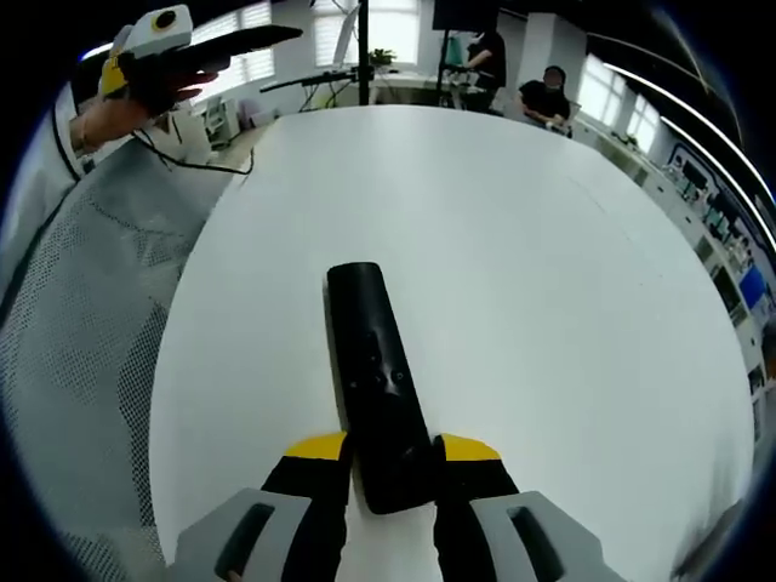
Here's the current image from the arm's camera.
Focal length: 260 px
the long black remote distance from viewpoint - 11.1 cm
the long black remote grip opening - 3.6 cm
